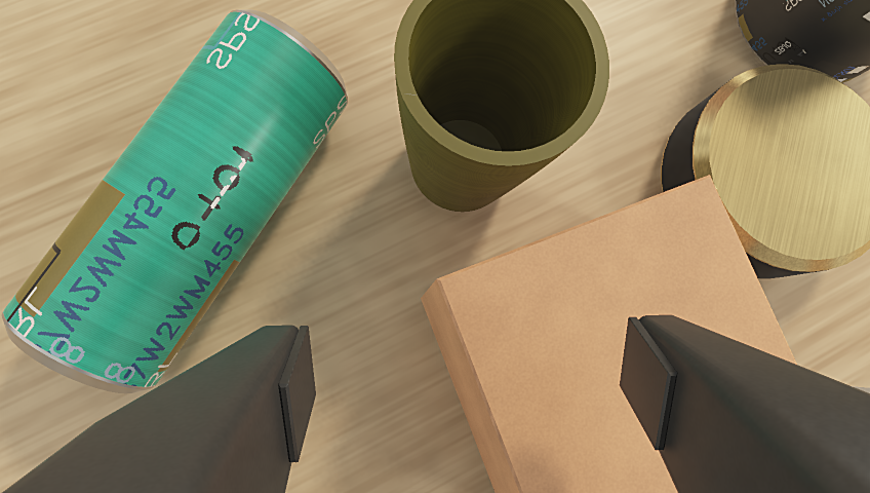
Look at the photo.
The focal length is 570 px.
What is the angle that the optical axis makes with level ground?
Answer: 80°
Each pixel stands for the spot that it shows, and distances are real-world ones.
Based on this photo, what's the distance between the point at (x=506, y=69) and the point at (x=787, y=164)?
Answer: 0.116 m
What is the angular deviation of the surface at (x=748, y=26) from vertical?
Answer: 0°
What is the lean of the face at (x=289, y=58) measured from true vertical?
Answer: 68°
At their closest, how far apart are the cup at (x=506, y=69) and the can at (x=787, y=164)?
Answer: 0.062 m
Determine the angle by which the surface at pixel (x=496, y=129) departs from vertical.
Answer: 8°
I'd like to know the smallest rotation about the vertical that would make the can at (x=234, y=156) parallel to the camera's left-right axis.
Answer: 59°
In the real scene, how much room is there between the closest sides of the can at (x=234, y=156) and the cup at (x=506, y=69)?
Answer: 0.025 m
